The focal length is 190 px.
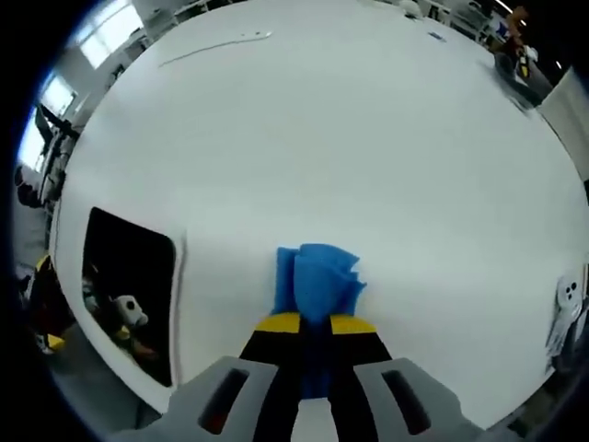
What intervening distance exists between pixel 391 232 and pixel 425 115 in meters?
0.14

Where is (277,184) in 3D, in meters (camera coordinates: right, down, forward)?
(-0.023, -0.031, 0.145)

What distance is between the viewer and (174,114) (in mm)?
174

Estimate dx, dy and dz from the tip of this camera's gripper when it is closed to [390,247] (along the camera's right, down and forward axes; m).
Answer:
(0.049, -0.039, 0.004)

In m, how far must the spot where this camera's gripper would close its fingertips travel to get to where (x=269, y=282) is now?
0.04

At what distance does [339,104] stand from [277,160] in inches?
3.39

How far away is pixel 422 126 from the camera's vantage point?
15.4cm

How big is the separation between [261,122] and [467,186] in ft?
0.68

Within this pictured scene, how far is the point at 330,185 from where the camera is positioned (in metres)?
0.14

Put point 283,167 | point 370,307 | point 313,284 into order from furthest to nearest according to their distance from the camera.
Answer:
point 283,167, point 370,307, point 313,284

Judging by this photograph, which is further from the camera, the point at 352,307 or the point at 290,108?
the point at 290,108

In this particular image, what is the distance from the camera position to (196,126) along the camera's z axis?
0.540ft

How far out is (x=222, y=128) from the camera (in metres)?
0.16

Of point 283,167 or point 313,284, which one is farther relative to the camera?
point 283,167

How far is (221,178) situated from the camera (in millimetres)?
148

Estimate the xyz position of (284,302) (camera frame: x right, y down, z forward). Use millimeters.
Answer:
(-14, 47, 112)

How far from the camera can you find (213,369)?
0.05m

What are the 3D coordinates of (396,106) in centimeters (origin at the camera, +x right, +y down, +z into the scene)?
(9.3, -12.4, 16.0)

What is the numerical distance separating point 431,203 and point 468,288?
3.36 inches

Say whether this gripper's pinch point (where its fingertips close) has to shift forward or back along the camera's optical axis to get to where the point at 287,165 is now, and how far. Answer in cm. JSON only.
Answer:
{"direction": "forward", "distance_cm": 2.0}

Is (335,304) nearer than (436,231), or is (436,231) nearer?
(335,304)

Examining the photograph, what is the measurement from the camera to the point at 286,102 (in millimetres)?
164

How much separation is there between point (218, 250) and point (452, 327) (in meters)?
0.20

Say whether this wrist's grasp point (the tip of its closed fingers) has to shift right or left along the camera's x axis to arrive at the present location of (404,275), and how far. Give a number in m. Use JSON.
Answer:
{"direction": "right", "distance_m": 0.060}

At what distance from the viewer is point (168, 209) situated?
5.73 inches

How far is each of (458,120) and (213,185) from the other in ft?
0.92

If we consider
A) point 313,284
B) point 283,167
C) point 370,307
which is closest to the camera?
point 313,284
